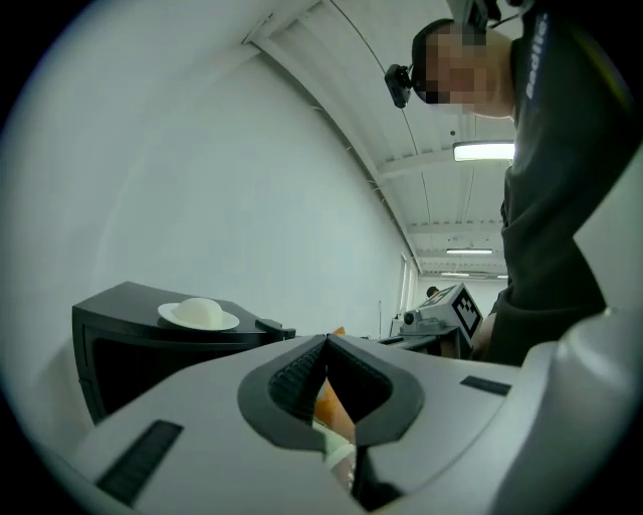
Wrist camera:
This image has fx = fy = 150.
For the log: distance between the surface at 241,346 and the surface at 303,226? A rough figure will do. approximately 34 in
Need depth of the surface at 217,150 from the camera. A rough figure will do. approximately 23 in
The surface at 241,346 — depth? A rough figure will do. approximately 9 in
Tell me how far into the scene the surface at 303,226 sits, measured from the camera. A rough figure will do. approximately 40 in
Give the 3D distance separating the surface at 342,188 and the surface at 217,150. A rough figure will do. approximately 43 in
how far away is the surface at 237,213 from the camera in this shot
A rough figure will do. approximately 27 in
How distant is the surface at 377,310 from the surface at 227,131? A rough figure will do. approximately 91 in
